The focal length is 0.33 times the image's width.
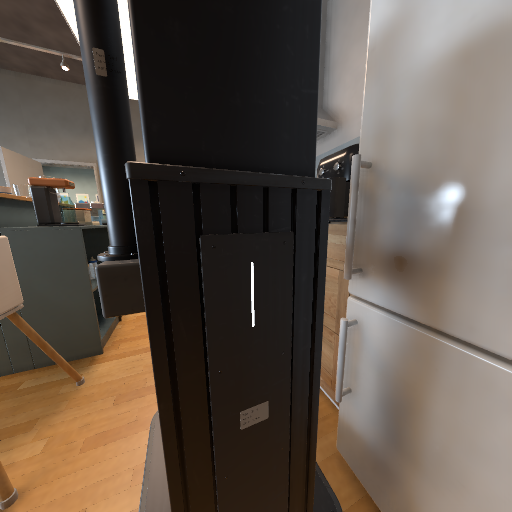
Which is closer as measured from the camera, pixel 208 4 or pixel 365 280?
pixel 208 4

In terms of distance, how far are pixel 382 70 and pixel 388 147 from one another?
192 millimetres

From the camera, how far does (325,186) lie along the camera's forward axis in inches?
10.65

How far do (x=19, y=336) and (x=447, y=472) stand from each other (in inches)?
80.22

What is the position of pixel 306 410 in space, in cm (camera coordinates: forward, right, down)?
(33.4, 8.9, 27.1)

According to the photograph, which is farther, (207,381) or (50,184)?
(50,184)

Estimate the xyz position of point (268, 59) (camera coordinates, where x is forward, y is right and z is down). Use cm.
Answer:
(23.0, 1.5, -23.8)

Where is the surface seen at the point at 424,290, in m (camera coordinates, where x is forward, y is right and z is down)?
(0.430, 0.381, 0.078)

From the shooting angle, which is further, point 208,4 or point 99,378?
point 99,378

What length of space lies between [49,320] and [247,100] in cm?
175.8

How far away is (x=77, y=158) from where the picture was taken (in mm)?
3508

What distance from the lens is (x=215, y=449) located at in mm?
272

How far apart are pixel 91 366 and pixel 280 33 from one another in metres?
1.811

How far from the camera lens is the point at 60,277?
1.209 m

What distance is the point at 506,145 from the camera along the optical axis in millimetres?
309

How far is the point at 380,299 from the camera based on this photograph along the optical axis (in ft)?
1.735

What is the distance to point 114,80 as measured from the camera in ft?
0.897

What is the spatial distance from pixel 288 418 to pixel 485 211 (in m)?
0.496

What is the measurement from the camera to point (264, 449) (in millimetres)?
309

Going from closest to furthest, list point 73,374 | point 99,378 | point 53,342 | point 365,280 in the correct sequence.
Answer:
point 365,280, point 73,374, point 99,378, point 53,342

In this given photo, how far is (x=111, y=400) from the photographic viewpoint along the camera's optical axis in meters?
1.011

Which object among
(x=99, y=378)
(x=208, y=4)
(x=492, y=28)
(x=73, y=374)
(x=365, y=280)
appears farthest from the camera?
(x=99, y=378)

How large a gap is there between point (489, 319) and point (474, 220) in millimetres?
180
